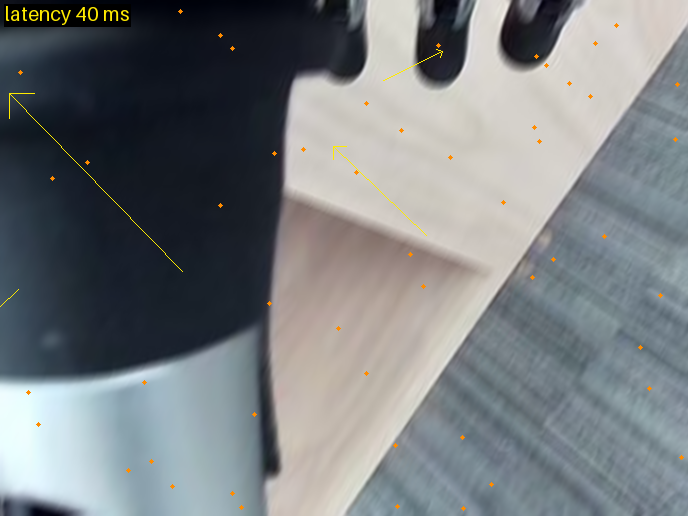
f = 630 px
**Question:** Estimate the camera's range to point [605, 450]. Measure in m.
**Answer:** 0.590 meters, roughly.

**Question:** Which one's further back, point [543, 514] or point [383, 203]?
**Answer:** Point [543, 514], it's more distant.

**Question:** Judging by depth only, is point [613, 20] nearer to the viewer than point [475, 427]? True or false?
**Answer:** true

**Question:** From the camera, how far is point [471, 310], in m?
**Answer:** Depth: 0.654 meters.

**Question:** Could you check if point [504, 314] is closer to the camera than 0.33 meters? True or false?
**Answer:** false

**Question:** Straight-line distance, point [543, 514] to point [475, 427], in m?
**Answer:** It's about 0.100 meters.

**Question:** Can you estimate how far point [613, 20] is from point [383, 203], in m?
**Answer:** Around 0.263 meters.

